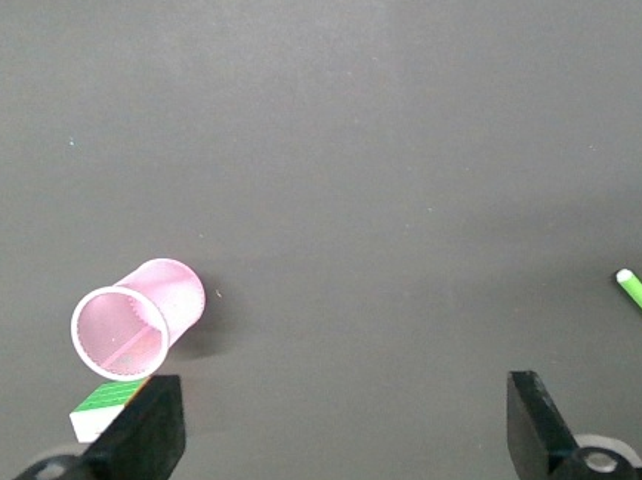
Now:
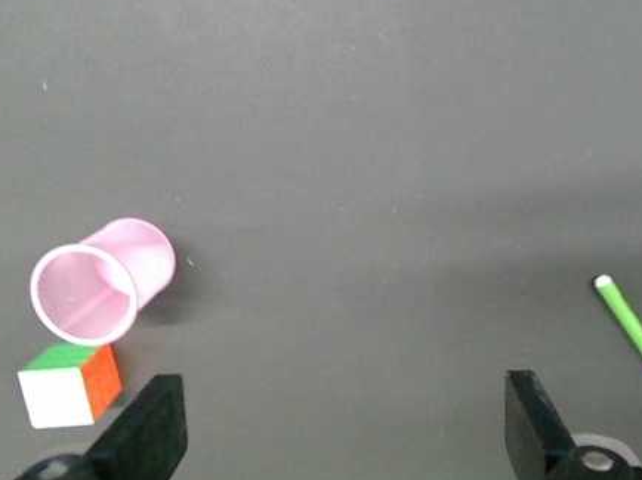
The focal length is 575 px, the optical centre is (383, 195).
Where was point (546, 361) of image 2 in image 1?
[576, 361]
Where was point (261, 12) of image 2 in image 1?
[260, 51]
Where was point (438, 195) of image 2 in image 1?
[448, 206]
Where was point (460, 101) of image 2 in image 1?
[459, 112]
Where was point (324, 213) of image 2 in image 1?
[340, 235]
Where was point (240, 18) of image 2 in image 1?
[241, 59]
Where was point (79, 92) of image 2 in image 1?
[102, 145]
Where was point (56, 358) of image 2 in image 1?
[103, 397]
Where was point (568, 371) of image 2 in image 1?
[601, 370]
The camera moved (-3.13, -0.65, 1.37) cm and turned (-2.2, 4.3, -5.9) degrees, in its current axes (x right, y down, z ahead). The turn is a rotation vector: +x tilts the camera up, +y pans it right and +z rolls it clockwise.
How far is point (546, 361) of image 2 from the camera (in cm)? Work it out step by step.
Same point in image 1: (576, 361)
Lens distortion: small
With the camera's turn undone = (576, 361) rotated by (2.2, -4.3, 5.9) degrees = (511, 350)
Parallax in x = 511 − 546 = -35 px
Pixels from centre = 511 − 383 = 128 px
Depth = (focal length × move right − pixels from centre × move ahead) / parallax = (575 × (-3.13) − 128 × 1.37) / (-35) = (-1799.75 − 175.36) / (-35) = -1975.11 / (-35) = 56.4 cm
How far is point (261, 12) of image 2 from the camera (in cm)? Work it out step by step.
Same point in image 1: (260, 51)
Lens distortion: small
With the camera's turn undone = (260, 51) rotated by (2.2, -4.3, 5.9) degrees = (230, 10)
Parallax in x = 230 − 261 = -31 px
Pixels from centre = 230 − 383 = -153 px
Depth = (focal length × move right − pixels from centre × move ahead) / parallax = (575 × (-3.13) − (-153) × 1.37) / (-31) = (-1799.75 − (-209.61)) / (-31) = -1590.14 / (-31) = 51.3 cm
